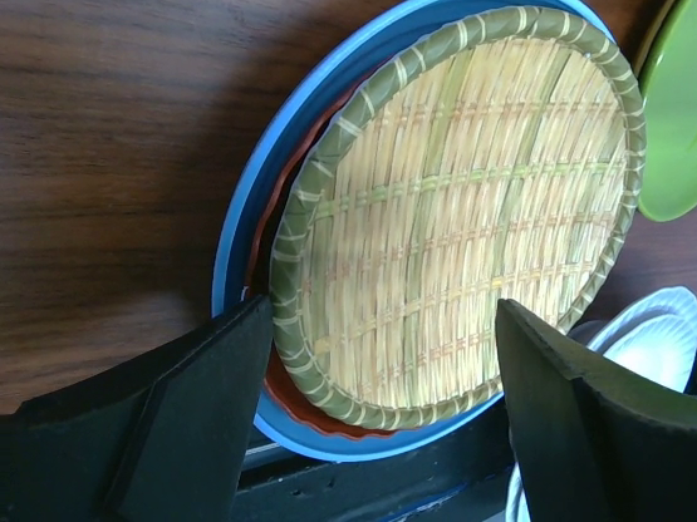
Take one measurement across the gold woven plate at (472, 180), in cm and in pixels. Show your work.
Real span ≈ 16.4 cm
Edge pixels: (324, 409), (590, 25)
Span in the image = √((590 − 324)² + (409 − 25)²) = 467 px
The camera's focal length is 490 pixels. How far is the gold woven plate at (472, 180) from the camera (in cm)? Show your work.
Distance = focal length × real span / span in the image = 490 × 16.4 / 467 = 17.2 cm
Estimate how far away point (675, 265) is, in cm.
39.1
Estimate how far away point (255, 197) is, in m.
0.129
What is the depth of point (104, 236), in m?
0.138
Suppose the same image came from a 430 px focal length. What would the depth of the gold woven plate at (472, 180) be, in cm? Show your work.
Distance = focal length × real span / span in the image = 430 × 16.4 / 467 = 15.1 cm
